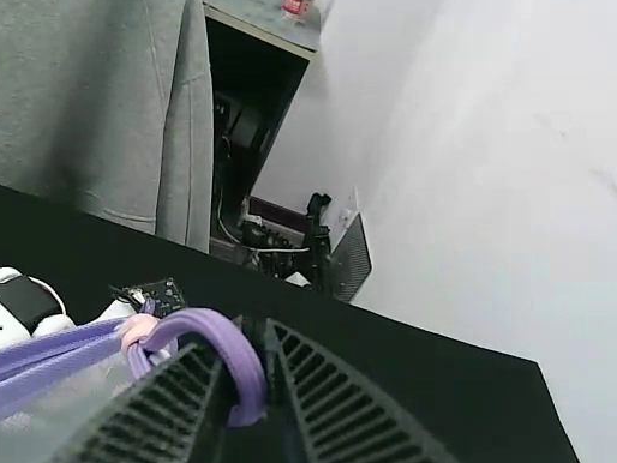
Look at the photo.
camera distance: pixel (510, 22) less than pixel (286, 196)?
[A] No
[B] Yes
[B] Yes
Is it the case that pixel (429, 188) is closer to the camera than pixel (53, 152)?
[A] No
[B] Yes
[A] No
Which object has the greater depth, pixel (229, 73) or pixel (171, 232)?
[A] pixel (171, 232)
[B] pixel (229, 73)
[B] pixel (229, 73)
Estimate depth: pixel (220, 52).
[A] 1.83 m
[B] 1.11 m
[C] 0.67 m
[A] 1.83 m
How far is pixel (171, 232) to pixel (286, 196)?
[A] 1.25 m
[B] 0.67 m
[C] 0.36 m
[A] 1.25 m
